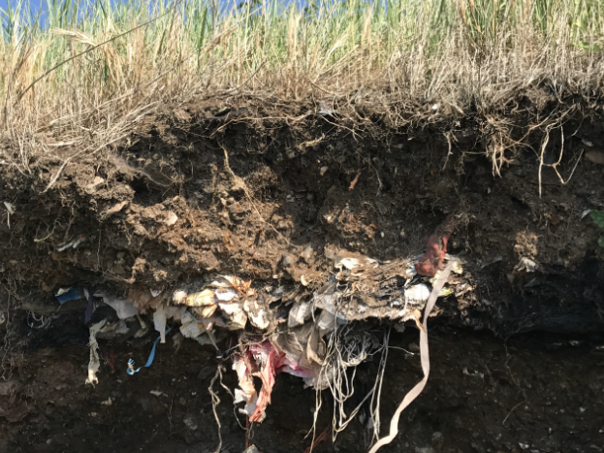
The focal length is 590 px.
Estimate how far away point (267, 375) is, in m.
2.28
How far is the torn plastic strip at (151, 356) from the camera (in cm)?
248.8
